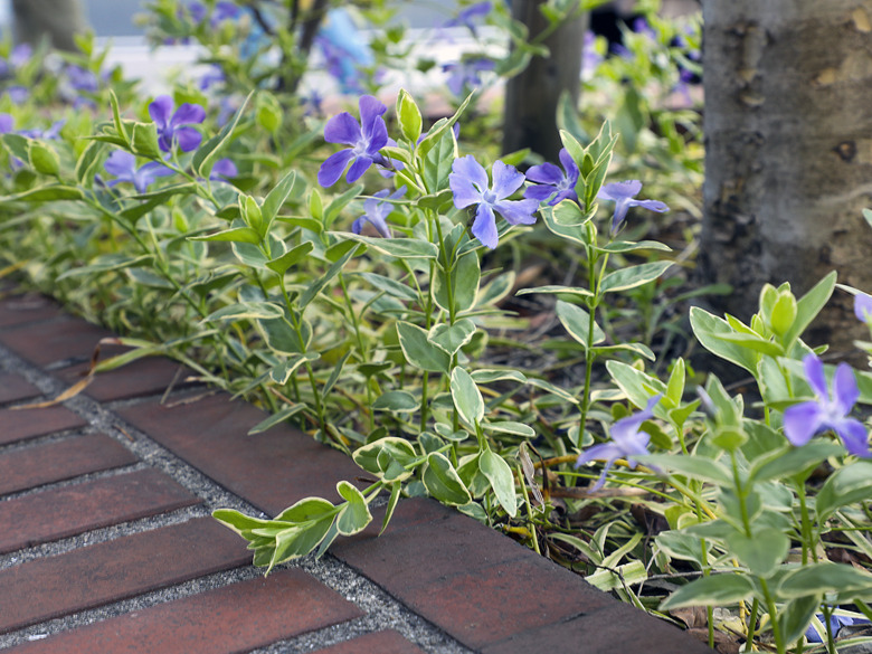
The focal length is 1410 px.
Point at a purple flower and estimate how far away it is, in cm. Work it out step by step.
Pixel: (827, 409)
Edges: (809, 354), (851, 453)
Size in the image = √((851 − 809)² + (453 − 354)²) = 108 px
Physical size ≈ 4.3 cm
Depth = focal length × physical size ÷ size in the image = 1410 × 4.3 ÷ 108 = 56.1 cm
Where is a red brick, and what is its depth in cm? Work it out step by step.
Pixel: (244, 454)
Edges: (121, 409), (351, 479)
Size in the image = √((351 − 121)² + (479 − 409)²) = 240 px
Physical size ≈ 14.6 cm
Depth = focal length × physical size ÷ size in the image = 1410 × 14.6 ÷ 240 = 85.8 cm
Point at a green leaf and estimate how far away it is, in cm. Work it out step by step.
Pixel: (394, 246)
Edges: (330, 233), (438, 253)
Size in the image = √((438 − 330)² + (253 − 233)²) = 110 px
Physical size ≈ 5.9 cm
Depth = focal length × physical size ÷ size in the image = 1410 × 5.9 ÷ 110 = 75.6 cm
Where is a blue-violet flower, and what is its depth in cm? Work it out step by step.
Pixel: (622, 443)
Edges: (590, 487), (660, 397)
Size in the image = √((660 − 590)² + (487 − 397)²) = 114 px
Physical size ≈ 4.9 cm
Depth = focal length × physical size ÷ size in the image = 1410 × 4.9 ÷ 114 = 60.6 cm
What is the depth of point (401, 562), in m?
0.719
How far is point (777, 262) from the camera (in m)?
0.953
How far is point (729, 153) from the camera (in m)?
0.975
